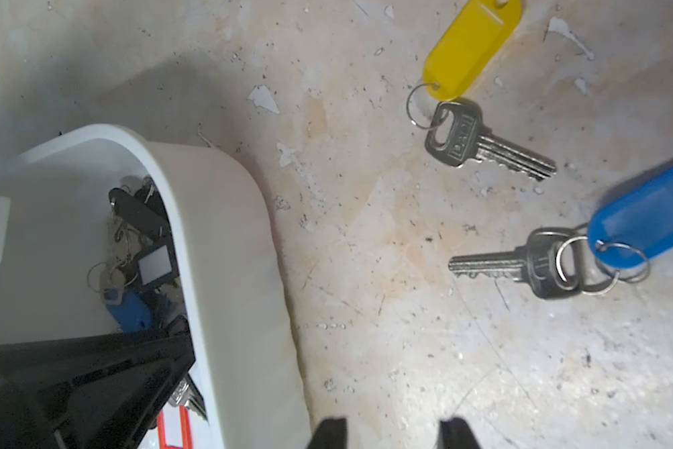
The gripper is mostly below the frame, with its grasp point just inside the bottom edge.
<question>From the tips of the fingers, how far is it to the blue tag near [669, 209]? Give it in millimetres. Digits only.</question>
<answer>121</answer>
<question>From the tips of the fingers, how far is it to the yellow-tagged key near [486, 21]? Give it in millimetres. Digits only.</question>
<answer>142</answer>
